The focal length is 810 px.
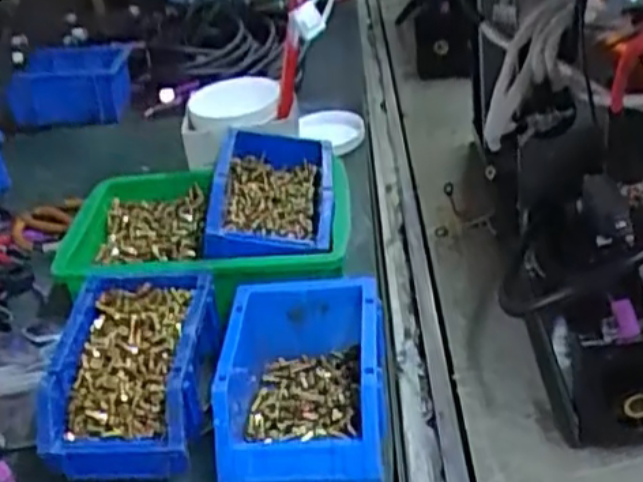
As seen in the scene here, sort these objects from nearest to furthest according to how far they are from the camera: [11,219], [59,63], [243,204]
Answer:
[243,204] → [11,219] → [59,63]

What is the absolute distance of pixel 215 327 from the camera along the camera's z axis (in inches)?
24.69

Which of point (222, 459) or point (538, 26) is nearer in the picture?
point (222, 459)

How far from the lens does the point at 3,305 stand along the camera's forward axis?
2.392 ft

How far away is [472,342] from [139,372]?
27.9cm

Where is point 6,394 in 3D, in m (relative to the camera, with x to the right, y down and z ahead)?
(-0.248, 0.121, 0.634)

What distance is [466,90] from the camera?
3.686ft

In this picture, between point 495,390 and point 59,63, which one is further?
point 59,63

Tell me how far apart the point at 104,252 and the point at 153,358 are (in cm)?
17.1

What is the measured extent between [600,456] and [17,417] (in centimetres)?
41.9

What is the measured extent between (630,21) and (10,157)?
791 mm

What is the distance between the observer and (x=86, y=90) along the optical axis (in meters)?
1.084

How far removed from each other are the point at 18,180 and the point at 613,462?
80.3 cm

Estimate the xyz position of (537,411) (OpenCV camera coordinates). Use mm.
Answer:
(161, 127, 605)

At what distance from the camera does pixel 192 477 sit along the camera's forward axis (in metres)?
0.547

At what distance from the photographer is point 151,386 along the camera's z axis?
22.45 inches

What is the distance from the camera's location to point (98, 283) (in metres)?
0.636

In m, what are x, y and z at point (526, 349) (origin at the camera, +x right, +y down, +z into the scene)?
(0.168, 0.089, 0.666)

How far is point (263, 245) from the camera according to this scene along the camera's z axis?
2.162 feet

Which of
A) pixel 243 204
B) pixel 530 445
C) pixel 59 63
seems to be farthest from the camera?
pixel 59 63

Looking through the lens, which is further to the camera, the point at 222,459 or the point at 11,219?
the point at 11,219

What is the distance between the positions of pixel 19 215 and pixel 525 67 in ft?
1.792

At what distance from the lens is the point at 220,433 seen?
526 mm
